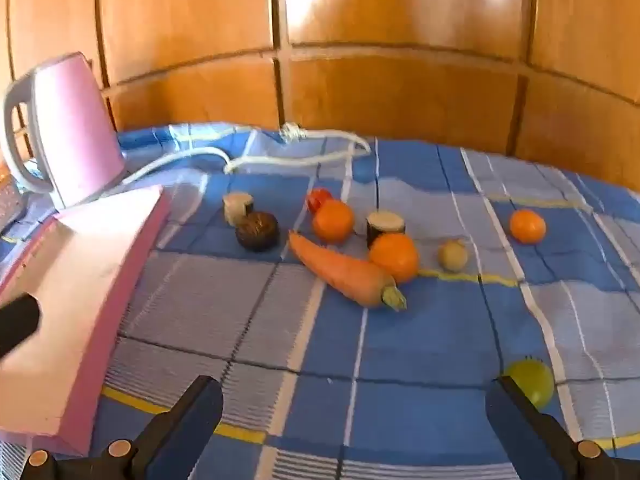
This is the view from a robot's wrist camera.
Q: What's the actual width across the carrot @ column 358, row 280?
[A] 21.8 centimetres [B] 2.7 centimetres [C] 10.9 centimetres [D] 5.4 centimetres
A: B
Q: The red tomato @ column 316, row 196 is how far from the carrot @ column 358, row 280?
[A] 13.3 centimetres [B] 6.3 centimetres
A: A
Q: what depth is the dark round fruit @ column 256, row 231 at
[A] 5.8 centimetres [B] 61.5 centimetres [C] 28.1 centimetres [D] 12.8 centimetres
A: C
